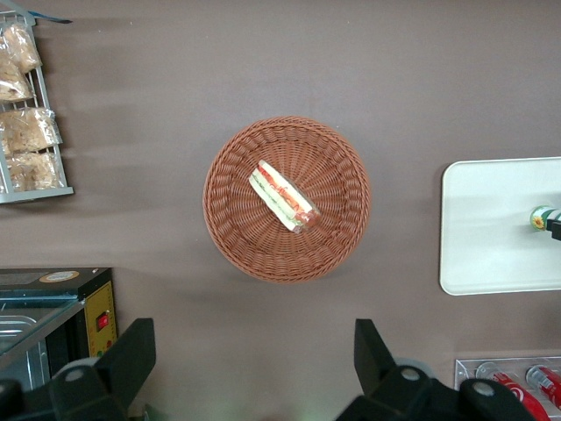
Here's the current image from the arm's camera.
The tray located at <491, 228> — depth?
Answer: 63.6 cm
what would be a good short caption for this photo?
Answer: wrapped sandwich in a wicker basket
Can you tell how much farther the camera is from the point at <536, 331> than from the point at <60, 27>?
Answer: 10.6 cm
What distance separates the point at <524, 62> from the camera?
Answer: 59.2 cm
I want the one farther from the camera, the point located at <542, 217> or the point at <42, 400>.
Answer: The point located at <542, 217>
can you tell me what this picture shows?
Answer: a top-down view of a brownish-grey surface with a wrapped sandwich in a round woven basket, surrounded by a rack of packaged bread, a white tray, some red cans and a black and yellow appliance, with dark gripper fingers at the bottom.
